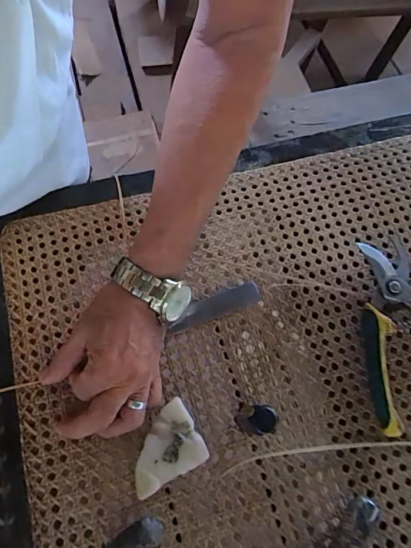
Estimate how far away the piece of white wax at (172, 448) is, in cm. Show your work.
Endpoints: (135, 485), (205, 442)
Physical size ≈ 7.6 cm
Size in the image = √((205 - 135)² + (485 - 442)²) = 82 px
Focal length ≈ 400 px
Distance from the camera = focal length × physical size / size in the image = 400 × 7.6 / 82 = 37.1 cm
